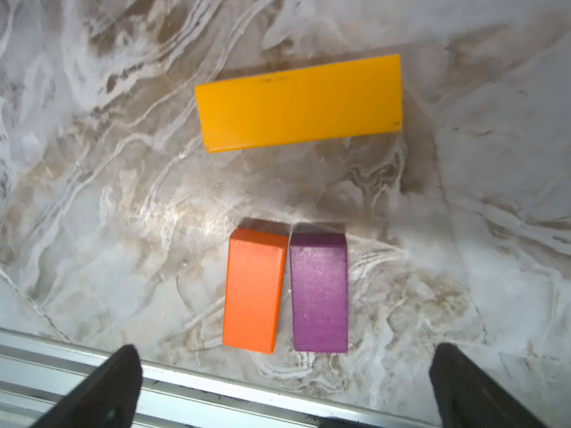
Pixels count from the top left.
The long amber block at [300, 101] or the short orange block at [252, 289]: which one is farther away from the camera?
the short orange block
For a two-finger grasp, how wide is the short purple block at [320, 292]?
around 29 mm
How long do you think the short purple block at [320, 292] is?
around 62 mm
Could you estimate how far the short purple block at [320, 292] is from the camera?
around 154 mm
